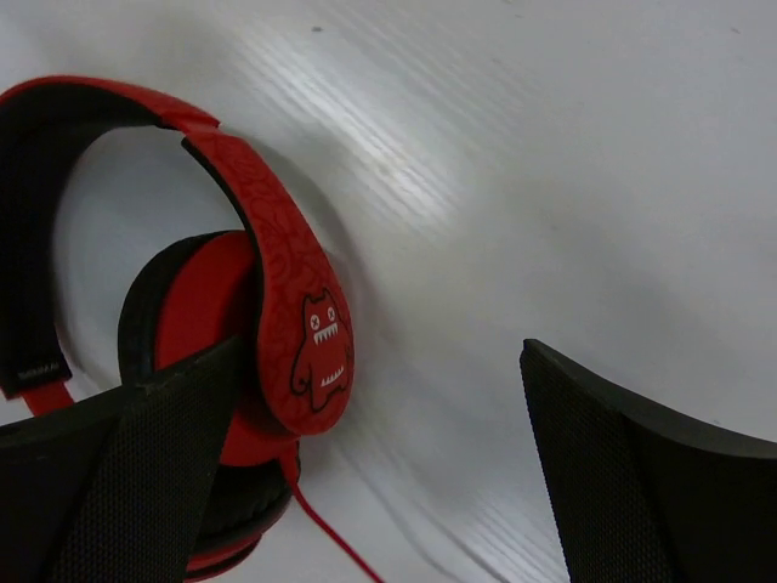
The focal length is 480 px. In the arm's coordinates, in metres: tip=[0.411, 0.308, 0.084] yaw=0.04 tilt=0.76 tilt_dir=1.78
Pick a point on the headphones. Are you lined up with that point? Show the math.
Headphones: pixel (260, 284)
Going straight down, the gripper lands at: (411, 312)
Gap right in the image ~ -0.038 m
Gap up in the image ~ 0.020 m
Image right, in the arm's axes = (cos(yaw), sin(yaw)) = (cos(0.04), sin(0.04)) = (0.999, 0.040)
Image up, in the arm's axes = (-sin(yaw), cos(yaw)) = (-0.040, 0.999)
Move = gap right * image right + gap up * image up = -0.038 * (0.999, 0.040) + 0.020 * (-0.040, 0.999) = (-0.039, 0.018) m
New position = tip + move = (0.411, 0.308) + (-0.039, 0.018) = (0.372, 0.326) m
Length of the move = sqrt((-0.039)**2 + 0.018**2) = 0.043 m
Lined up (within 0.02 m)? 0.043 >= 0.02, so no
